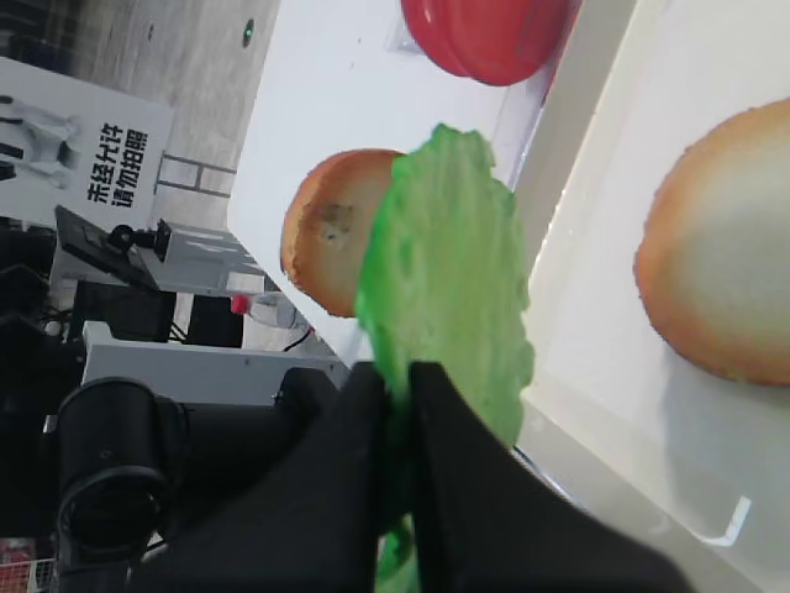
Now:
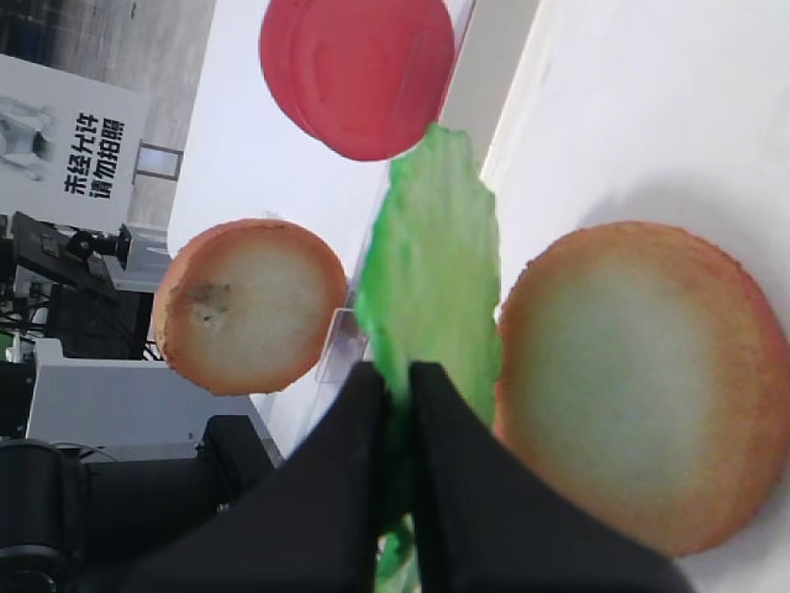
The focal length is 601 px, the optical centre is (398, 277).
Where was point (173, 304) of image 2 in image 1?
[305, 220]
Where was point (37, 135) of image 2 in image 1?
[63, 144]
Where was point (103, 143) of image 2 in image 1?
[126, 153]
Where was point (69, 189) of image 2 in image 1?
[92, 197]
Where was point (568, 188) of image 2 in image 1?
[693, 97]
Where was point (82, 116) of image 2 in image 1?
[106, 127]
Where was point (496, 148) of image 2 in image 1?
[613, 74]
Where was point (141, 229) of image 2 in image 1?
[178, 225]
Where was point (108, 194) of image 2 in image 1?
[129, 203]
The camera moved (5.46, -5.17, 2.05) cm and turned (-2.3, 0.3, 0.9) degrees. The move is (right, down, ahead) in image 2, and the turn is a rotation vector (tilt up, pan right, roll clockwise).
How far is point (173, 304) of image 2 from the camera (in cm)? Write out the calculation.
Same point in image 1: (305, 220)
Lens distortion: small
Without the rotation = (305, 220) rotated by (2.3, -0.3, -0.9) degrees = (300, 197)
Disparity in x = 300 − 173 = 127 px
Pixels from centre = 300 − 398 = -98 px
Depth = (focal length × move right − pixels from centre × move ahead) / disparity = (601 × 5.46 − (-98) × 2.05) / 127 = (3281.46 − (-200.9)) / 127 = 3482.36 / 127 = 27.4 cm
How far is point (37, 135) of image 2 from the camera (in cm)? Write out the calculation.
Same point in image 1: (63, 144)
Lens distortion: small
Without the rotation = (63, 144) rotated by (2.3, -0.3, -0.9) degrees = (53, 123)
Disparity in x = 53 − 37 = 16 px
Pixels from centre = 53 − 398 = -345 px
Depth = (focal length × move right − pixels from centre × move ahead) / disparity = (601 × 5.46 − (-345) × 2.05) / 16 = (3281.46 − (-707.25)) / 16 = 3988.71 / 16 = 249.3 cm
